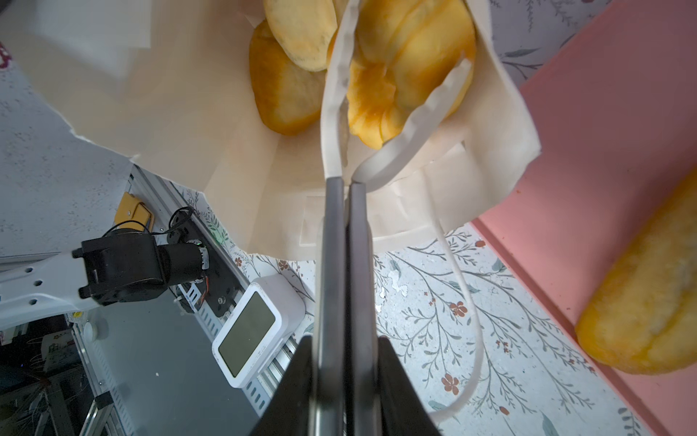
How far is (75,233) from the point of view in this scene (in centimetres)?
55.5

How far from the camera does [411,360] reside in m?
0.273

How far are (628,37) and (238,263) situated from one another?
501mm

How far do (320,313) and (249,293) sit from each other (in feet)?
0.924

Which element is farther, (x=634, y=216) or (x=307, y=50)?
(x=634, y=216)

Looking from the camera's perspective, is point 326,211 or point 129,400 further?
point 129,400

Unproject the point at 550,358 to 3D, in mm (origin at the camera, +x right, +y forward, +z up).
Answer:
(183, 219, -123)

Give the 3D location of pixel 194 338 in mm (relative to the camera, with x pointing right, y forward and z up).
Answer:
(-277, 444, -216)

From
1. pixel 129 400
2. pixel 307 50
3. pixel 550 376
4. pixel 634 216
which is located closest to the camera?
pixel 307 50

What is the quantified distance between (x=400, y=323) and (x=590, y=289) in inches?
6.76

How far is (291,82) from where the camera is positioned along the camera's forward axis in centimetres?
19.6

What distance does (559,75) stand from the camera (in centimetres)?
21.7

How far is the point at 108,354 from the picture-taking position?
59.1cm

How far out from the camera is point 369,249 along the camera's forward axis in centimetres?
8.7

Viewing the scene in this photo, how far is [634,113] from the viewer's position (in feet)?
0.641

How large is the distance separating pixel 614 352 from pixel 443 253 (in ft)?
0.440

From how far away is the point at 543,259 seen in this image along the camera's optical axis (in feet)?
0.723

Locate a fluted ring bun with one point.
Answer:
(407, 57)
